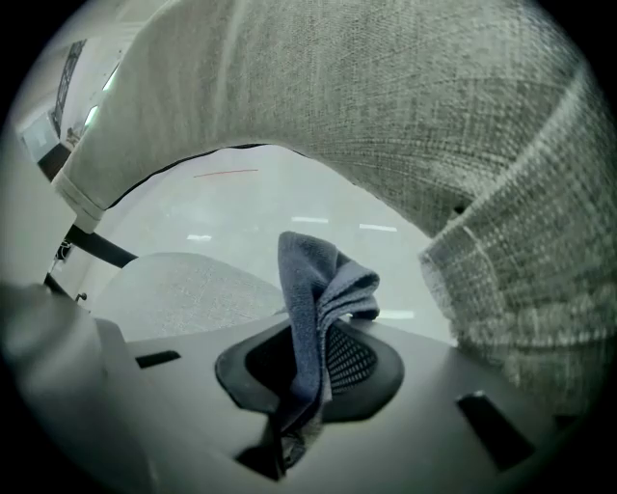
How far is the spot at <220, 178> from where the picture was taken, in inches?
48.8 inches

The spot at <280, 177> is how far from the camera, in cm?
118.4 centimetres

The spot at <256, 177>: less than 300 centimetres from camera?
Yes

